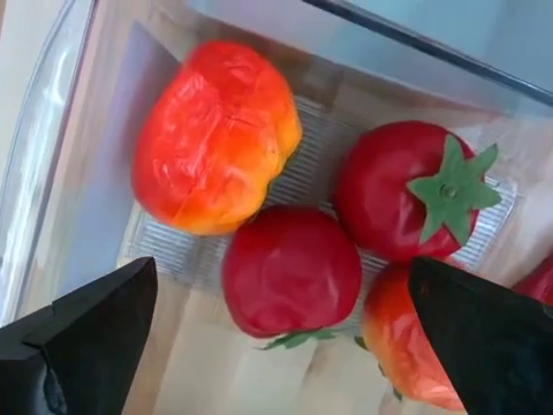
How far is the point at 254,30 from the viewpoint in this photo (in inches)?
7.62

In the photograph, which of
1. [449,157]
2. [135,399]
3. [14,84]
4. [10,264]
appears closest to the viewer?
[449,157]

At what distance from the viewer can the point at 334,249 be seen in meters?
0.161

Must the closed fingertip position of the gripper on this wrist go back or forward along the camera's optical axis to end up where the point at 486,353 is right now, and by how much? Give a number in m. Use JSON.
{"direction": "back", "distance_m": 0.030}

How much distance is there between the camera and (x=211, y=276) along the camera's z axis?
0.221 meters

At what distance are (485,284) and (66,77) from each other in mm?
205

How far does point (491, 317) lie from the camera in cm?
7.9

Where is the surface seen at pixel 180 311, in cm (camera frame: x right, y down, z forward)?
(-5.9, 6.4, 22.5)

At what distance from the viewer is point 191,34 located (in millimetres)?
191

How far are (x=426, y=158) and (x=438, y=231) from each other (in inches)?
1.18

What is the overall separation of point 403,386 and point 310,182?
0.112m

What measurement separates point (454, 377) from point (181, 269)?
0.528ft

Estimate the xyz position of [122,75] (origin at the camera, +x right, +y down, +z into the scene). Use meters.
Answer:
(-0.081, -0.070, 0.191)

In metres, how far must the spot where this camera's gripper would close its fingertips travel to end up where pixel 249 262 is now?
0.051

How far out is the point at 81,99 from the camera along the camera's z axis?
0.626ft

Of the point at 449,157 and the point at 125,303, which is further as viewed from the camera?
the point at 449,157

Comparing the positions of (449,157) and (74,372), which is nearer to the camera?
(74,372)

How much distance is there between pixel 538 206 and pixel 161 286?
234mm

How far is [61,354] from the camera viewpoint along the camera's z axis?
2.36 inches

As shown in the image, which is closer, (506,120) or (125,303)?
(125,303)

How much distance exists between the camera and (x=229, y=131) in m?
0.134

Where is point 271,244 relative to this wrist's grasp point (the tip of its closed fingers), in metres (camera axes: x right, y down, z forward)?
(-0.004, -0.005, 0.048)

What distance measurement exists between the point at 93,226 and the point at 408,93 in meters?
0.192

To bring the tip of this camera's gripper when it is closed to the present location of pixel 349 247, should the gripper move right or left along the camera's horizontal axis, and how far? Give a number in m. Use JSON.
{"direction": "right", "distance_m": 0.030}

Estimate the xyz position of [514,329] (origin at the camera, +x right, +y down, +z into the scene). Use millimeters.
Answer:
(45, 23, 73)

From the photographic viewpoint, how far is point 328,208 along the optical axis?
8.67 inches

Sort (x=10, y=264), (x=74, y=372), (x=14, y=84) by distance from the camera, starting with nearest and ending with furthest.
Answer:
(x=74, y=372), (x=14, y=84), (x=10, y=264)
